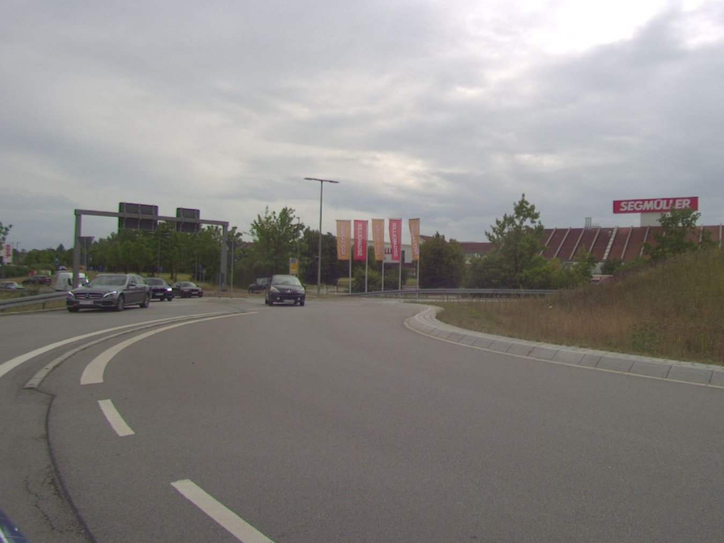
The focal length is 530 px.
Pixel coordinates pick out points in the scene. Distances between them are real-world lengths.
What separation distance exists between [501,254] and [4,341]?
4316cm

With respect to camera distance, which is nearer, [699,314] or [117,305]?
[699,314]

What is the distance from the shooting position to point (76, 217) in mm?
43782

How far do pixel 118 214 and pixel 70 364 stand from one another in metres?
40.4

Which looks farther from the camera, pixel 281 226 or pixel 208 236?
pixel 208 236

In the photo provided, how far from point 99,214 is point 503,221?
3407 centimetres

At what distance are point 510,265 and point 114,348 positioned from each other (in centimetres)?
4242

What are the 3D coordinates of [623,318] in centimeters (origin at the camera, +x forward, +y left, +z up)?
(1414, -720, -126)

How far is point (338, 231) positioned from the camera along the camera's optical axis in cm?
5651

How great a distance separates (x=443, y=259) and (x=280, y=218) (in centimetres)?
2492

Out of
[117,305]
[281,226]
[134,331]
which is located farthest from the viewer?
[281,226]

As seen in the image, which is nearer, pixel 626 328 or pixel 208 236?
pixel 626 328

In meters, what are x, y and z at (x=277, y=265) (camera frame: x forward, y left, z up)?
(67.31, 10.25, 0.78)

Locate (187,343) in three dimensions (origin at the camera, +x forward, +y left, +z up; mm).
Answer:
(11689, 3620, -1462)

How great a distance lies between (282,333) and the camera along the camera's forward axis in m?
13.6

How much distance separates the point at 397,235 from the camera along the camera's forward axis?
53.2m

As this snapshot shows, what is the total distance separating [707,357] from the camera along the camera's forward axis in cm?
975

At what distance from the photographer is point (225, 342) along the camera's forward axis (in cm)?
1181

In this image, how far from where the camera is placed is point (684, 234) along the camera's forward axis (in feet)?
163

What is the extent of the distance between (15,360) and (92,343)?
2379 millimetres

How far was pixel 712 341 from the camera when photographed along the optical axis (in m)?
10.3

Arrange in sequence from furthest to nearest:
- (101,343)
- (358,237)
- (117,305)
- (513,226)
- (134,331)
(358,237), (513,226), (117,305), (134,331), (101,343)

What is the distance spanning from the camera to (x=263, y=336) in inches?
502
